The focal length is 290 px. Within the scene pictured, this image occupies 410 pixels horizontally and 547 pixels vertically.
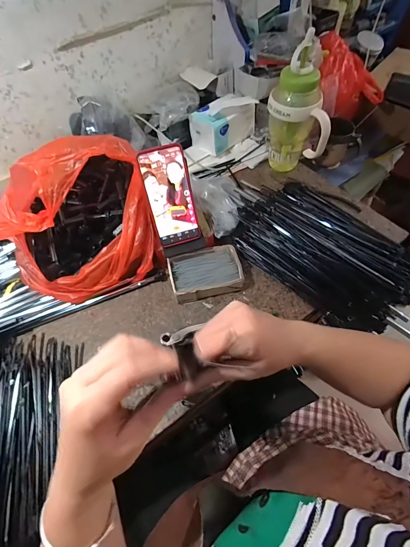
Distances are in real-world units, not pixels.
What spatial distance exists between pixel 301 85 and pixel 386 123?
588 mm

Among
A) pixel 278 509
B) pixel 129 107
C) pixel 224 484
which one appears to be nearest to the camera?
pixel 278 509

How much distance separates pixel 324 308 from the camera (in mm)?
527

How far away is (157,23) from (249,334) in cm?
78.6

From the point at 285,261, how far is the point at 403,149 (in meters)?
0.970

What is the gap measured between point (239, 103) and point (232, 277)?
1.451ft

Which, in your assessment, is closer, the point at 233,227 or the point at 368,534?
the point at 368,534

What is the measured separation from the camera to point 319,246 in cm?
52.1

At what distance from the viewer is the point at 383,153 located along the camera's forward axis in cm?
106.1

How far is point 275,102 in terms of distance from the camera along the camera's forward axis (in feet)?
2.001

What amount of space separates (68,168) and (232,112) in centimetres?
40.6

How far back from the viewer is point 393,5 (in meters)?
1.041

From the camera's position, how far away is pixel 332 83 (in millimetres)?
746

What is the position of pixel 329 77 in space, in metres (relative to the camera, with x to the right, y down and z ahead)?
(0.322, -0.510, 0.758)

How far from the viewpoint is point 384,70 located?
1065mm

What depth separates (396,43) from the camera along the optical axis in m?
1.139

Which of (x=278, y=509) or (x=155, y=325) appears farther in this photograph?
(x=155, y=325)

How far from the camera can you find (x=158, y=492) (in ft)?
1.682

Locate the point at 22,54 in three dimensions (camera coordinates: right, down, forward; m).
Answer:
(-0.356, -0.427, 0.567)

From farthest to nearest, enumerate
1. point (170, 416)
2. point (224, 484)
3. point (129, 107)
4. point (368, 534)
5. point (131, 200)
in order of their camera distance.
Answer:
point (129, 107) > point (131, 200) > point (170, 416) > point (224, 484) > point (368, 534)

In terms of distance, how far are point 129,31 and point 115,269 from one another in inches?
21.97

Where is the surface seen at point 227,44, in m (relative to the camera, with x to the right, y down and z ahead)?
(0.059, -0.588, 0.751)
